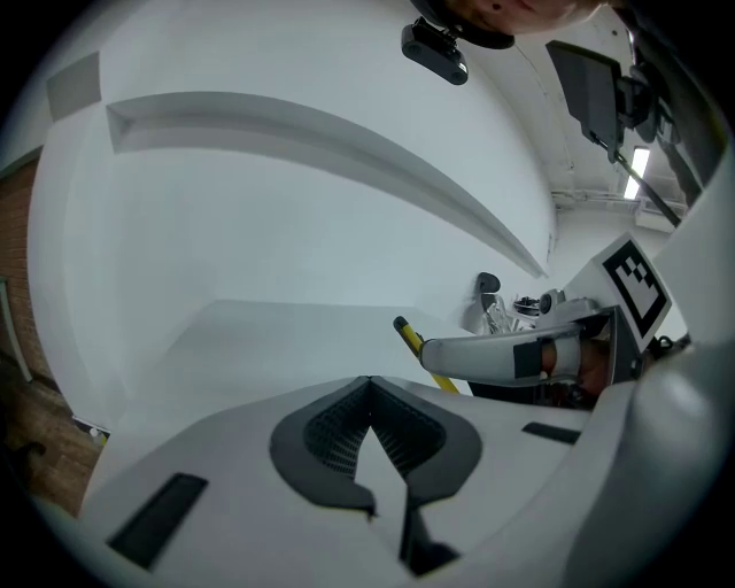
Measured from the camera, the closer of the surface at 261,299 and the knife near 410,337 is the knife near 410,337.
In this photo, of the surface at 490,179 and the surface at 239,353, the one closer to the camera is the surface at 239,353.
In this image, the depth of the surface at 383,188 is roughly 76.4 cm.
Going straight from the surface at 261,299 to the knife near 410,337 covers 67.9 cm.
The surface at 223,201 has a depth from the camera of 48.3 cm.
The camera is separated from the surface at 281,161 by 54.3 cm.
The distance from the camera to the surface at 370,203 comes out to 75.4 cm.
The distance from the surface at 383,188 to the surface at 239,353 is 85.8 cm.
